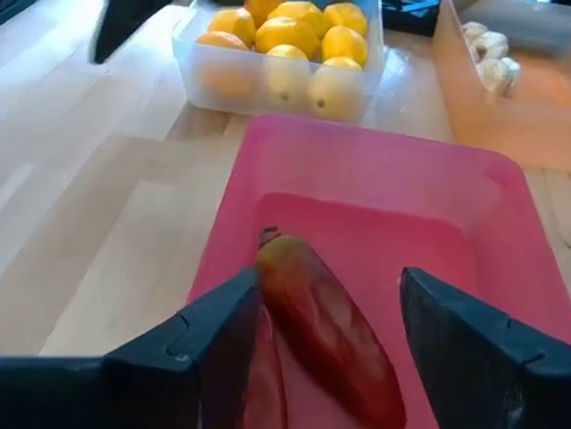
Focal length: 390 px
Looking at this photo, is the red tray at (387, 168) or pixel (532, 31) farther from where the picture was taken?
Pixel (532, 31).
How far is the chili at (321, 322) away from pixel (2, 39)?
Roughly 45.8 centimetres.
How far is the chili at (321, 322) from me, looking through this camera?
Roughly 20.9 centimetres.
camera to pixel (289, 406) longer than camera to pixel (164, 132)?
No.
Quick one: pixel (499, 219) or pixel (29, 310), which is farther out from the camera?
Pixel (499, 219).
